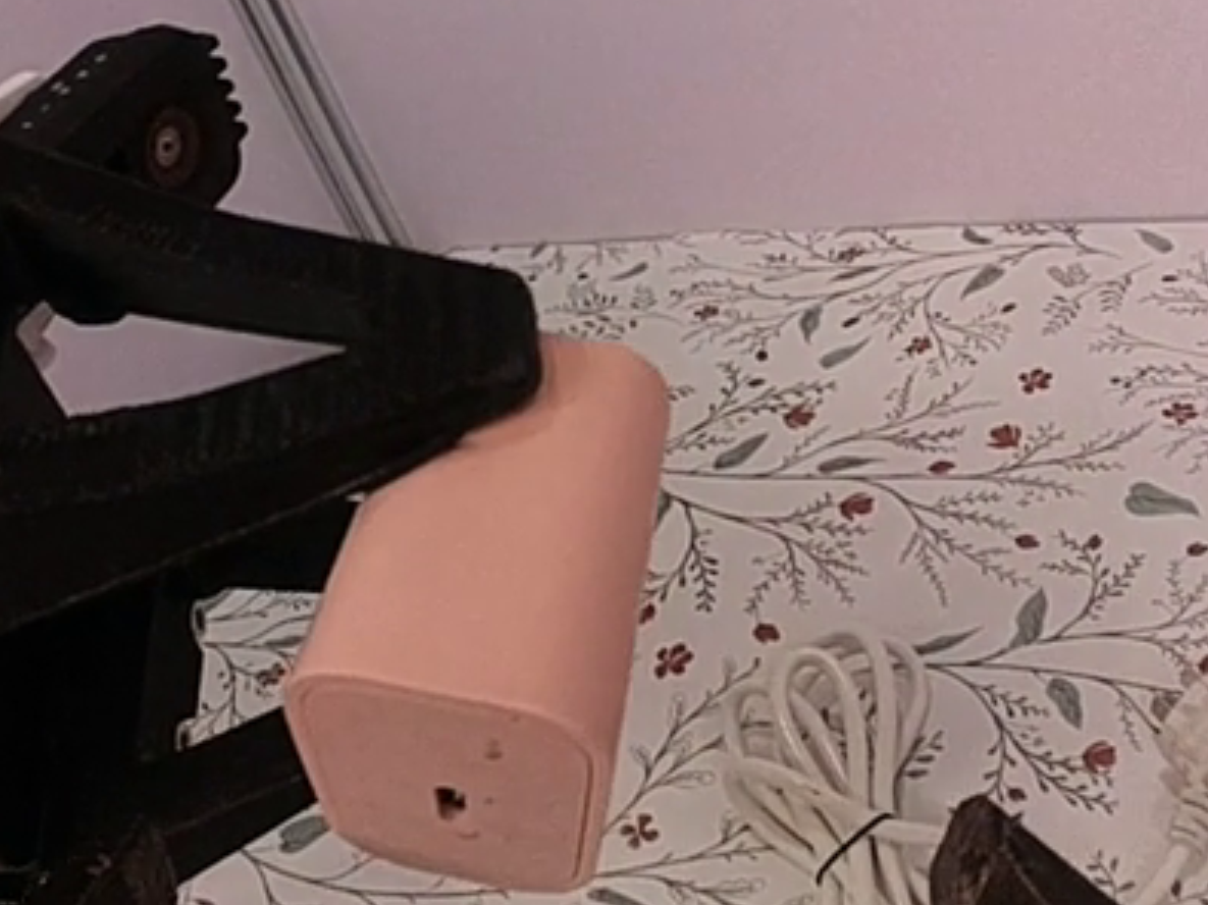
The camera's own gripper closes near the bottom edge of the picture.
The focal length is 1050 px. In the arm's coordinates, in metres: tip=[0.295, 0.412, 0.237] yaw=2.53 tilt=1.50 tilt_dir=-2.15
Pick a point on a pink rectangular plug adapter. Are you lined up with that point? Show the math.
Pink rectangular plug adapter: pixel (457, 686)
Where the gripper would land if it went straight down: (552, 873)
Gap right in the image ≈ 0.005 m (measured parallel to the ground, though from here the point appears left of the landing spot)
Gap up in the image ≈ -0.002 m
Image right, in the arm's axes = (cos(yaw), sin(yaw)) = (cos(2.53), sin(2.53)) = (-0.819, 0.574)
Image up, in the arm's axes = (-sin(yaw), cos(yaw)) = (-0.574, -0.819)
Move = gap right * image right + gap up * image up = 0.005 * (-0.819, 0.574) + (-0.002) * (-0.574, -0.819) = (-0.003, 0.005) m
Target = tip + move = (0.295, 0.412) + (-0.003, 0.005) = (0.292, 0.417) m
Distance to move = sqrt((-0.003)^2 + 0.005^2) = 0.006 m
Lined up (within 0.02 m)? 0.006 < 0.02, so yes
